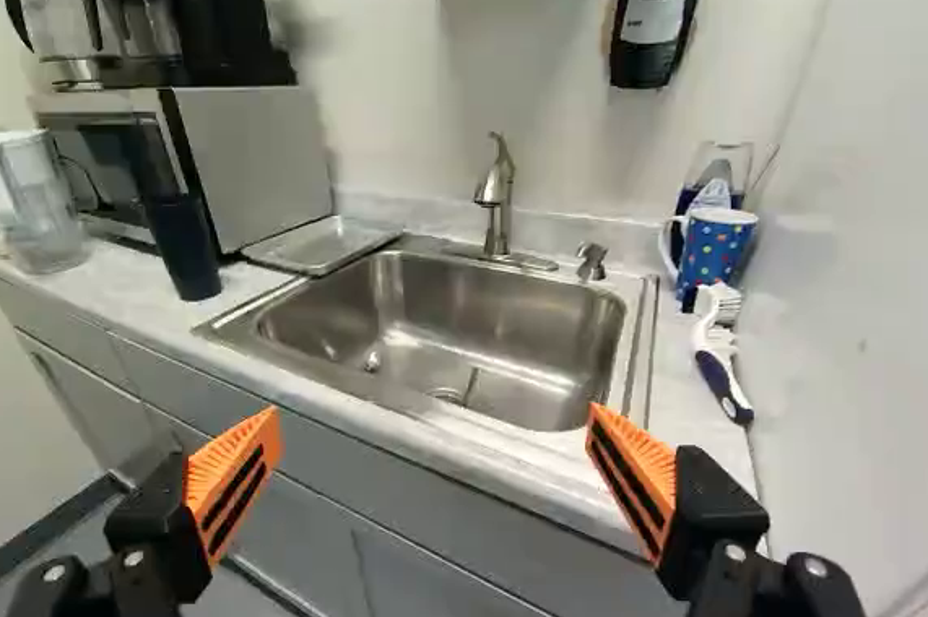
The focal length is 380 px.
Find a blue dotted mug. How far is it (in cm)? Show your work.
Position in the image: (717, 234)
Endpoints: (700, 208), (725, 282)
Apparent size = sqrt((725 - 700)^2 + (282 - 208)^2) = 78 px
Real size ≈ 11.8 cm
Depth = focal length * real size / apparent size = 380 * 11.8 / 78 = 57.5 cm
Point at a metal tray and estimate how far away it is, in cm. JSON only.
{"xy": [316, 247], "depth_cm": 87.1}
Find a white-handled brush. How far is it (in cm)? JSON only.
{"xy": [714, 336], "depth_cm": 52.7}
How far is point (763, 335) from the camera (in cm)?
43.6
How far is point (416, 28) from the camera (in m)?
0.770
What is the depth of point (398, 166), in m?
0.930
